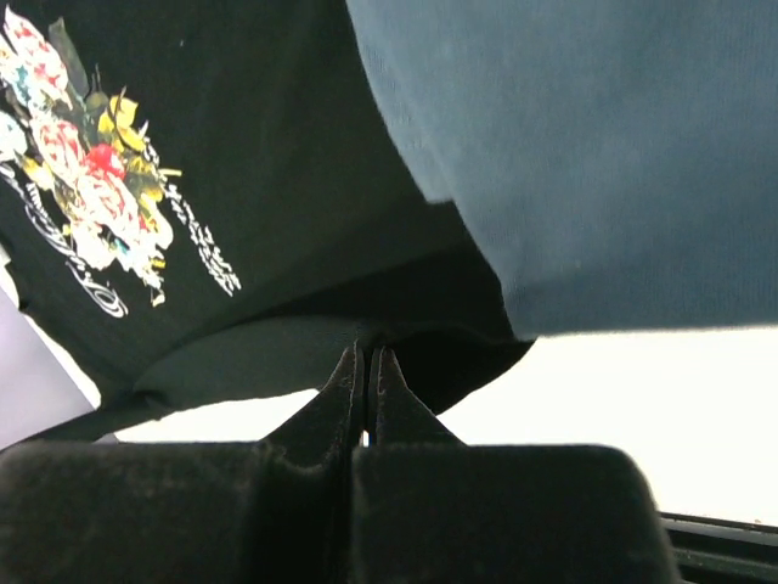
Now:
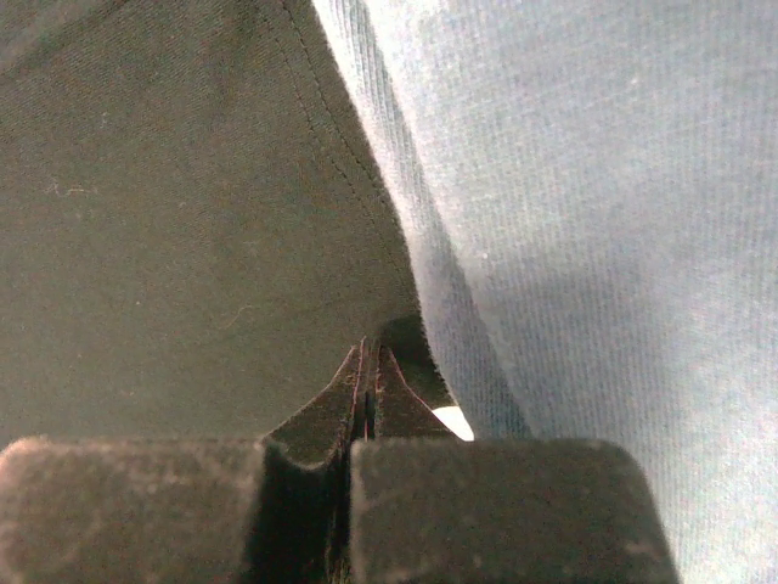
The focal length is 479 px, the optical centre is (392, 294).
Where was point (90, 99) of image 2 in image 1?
out of view
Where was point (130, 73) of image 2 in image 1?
out of view
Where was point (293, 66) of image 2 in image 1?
out of view
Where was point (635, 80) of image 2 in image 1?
out of view
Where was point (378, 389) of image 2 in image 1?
on the gripper
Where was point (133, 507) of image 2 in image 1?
on the gripper
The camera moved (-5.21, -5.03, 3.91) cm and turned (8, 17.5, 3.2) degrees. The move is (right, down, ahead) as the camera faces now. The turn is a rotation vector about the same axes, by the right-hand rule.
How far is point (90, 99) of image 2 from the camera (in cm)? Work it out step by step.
In image 1: out of view, so can't triangulate
Depth by eye ≈ 15.1 cm
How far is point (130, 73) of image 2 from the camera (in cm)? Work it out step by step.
In image 1: out of view, so can't triangulate
Depth by eye ≈ 14.3 cm
